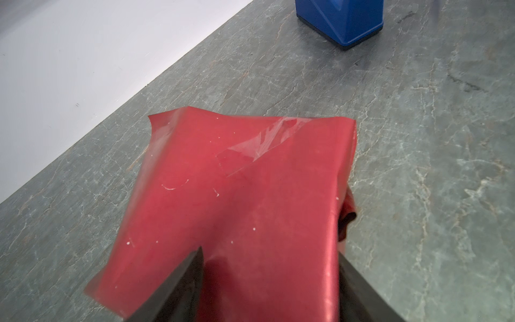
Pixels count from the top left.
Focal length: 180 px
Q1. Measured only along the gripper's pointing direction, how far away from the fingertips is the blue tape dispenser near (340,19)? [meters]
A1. I'd say 0.229 m.

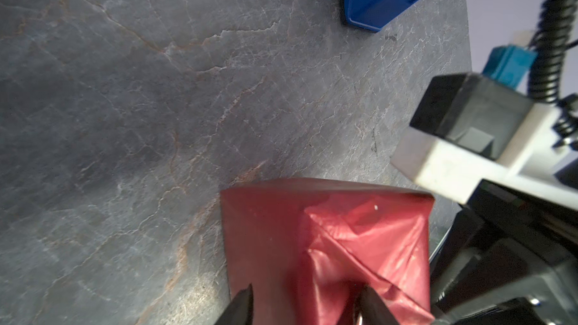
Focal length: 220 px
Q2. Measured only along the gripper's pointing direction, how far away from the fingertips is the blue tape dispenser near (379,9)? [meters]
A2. I'd say 0.210 m.

